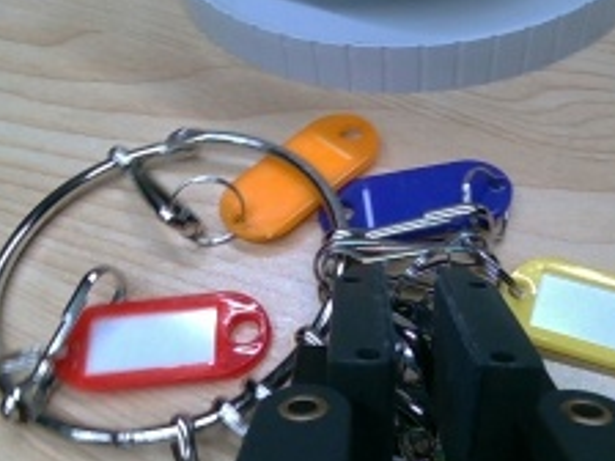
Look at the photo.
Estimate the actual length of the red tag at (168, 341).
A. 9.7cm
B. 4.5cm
B
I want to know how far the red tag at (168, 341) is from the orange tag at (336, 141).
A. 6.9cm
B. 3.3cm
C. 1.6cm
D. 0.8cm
A
